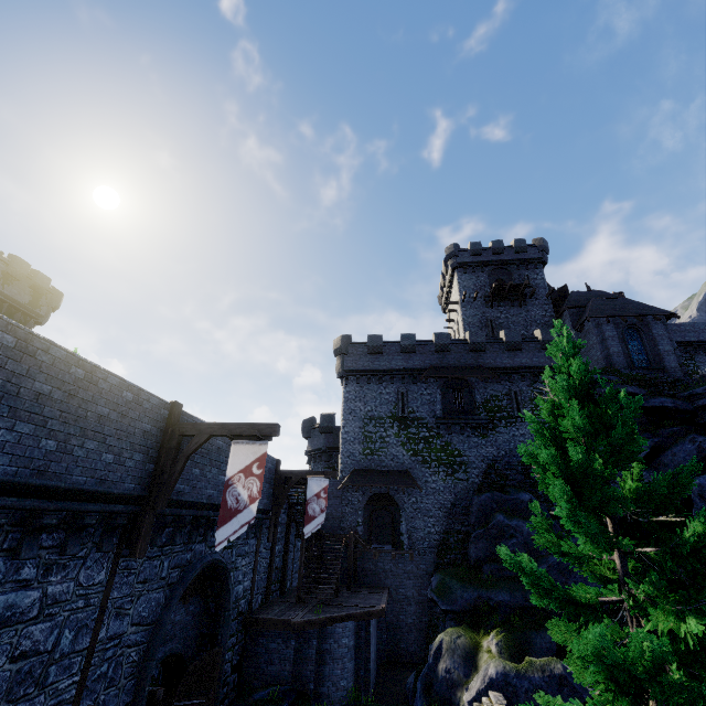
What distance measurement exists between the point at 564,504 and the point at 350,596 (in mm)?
20534

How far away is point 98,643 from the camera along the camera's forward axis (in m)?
8.38

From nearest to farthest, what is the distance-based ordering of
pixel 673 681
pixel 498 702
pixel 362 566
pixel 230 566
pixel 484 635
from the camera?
1. pixel 673 681
2. pixel 498 702
3. pixel 230 566
4. pixel 484 635
5. pixel 362 566

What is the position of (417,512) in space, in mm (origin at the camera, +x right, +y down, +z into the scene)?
(4847, 11973, 26516)

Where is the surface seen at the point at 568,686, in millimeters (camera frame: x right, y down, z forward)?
(7241, 11203, 11852)

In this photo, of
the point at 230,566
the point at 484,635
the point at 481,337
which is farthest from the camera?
the point at 481,337

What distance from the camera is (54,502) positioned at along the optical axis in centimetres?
694

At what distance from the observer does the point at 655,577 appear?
4637 millimetres

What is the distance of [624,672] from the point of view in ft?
13.6

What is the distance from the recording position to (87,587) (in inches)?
318

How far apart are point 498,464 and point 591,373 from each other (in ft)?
76.2

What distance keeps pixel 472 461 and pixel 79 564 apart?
2531cm

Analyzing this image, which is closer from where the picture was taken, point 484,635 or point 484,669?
point 484,669

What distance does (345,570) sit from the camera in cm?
2536

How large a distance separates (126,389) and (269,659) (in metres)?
14.5

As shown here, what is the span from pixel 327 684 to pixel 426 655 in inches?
405

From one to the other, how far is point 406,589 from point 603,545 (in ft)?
78.1

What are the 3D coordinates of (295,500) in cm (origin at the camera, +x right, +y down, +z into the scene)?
(-393, 999, 2395)

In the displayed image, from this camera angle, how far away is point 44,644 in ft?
23.2

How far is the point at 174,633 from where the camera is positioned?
41.5ft

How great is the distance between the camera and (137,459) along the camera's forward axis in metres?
9.02

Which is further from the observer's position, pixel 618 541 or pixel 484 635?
pixel 484 635

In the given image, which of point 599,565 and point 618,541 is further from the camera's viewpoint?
point 599,565
